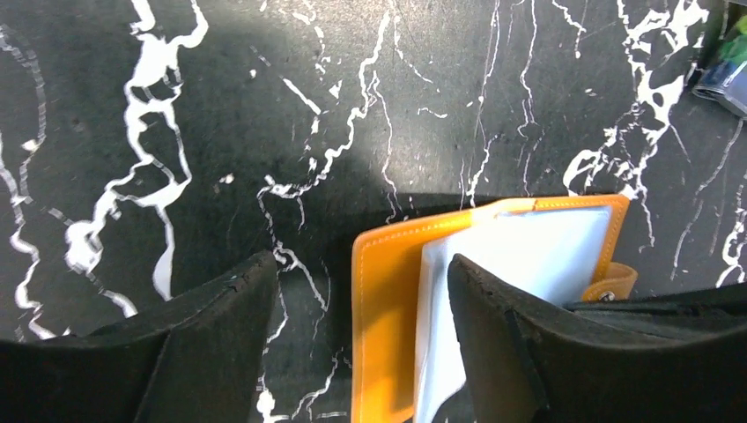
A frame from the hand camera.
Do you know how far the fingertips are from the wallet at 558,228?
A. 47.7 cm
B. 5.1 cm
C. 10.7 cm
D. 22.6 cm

C

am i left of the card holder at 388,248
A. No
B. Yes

B

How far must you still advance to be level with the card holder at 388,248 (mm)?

12 mm

